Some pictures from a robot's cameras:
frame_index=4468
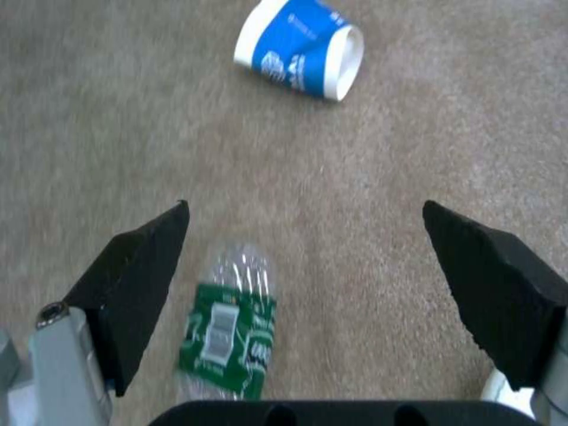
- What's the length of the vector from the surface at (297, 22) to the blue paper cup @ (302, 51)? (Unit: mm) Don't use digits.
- Thirty-four millimetres
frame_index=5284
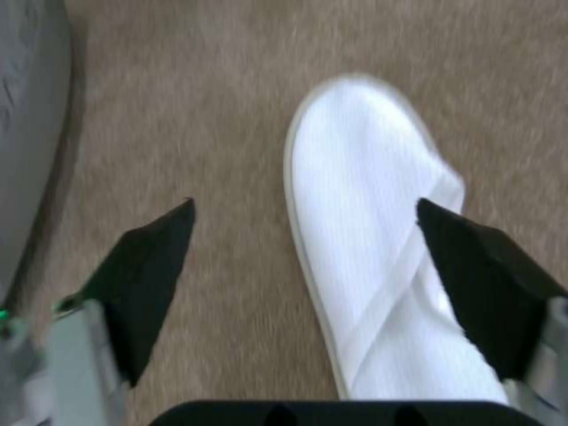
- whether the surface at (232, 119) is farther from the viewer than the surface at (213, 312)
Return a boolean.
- True
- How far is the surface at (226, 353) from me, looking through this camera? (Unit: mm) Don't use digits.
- Two hundred thirteen millimetres
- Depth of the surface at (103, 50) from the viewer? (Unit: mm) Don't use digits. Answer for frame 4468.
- Four hundred one millimetres
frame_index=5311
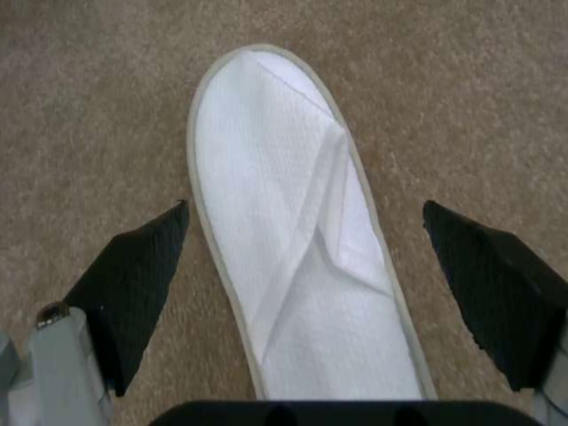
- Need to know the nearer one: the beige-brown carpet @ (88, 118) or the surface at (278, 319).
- The surface at (278, 319)
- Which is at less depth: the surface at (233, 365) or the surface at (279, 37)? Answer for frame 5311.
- The surface at (233, 365)
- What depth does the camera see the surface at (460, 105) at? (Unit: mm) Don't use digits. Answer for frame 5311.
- Two hundred thirty-four millimetres
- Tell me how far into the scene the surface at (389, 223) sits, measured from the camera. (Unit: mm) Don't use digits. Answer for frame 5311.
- Two hundred five millimetres
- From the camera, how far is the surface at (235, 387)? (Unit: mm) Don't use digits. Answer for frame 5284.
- Two hundred five millimetres
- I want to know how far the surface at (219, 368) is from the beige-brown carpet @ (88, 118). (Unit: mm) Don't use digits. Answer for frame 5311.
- One hundred ninety-nine millimetres
